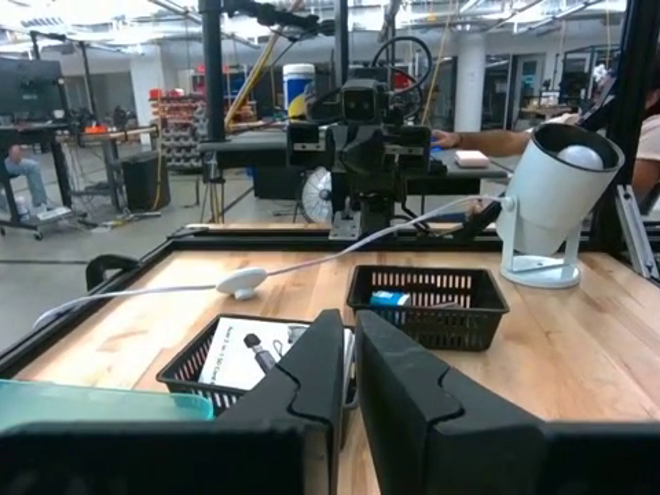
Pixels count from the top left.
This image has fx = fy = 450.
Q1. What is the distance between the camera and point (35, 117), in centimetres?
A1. 332.9 centimetres

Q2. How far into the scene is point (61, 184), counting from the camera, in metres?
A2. 3.473 metres

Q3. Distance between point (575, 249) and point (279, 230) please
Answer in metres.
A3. 0.433 metres

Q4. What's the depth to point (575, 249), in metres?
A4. 0.578 metres

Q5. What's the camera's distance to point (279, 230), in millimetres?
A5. 749 millimetres

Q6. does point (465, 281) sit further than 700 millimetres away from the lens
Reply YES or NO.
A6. NO

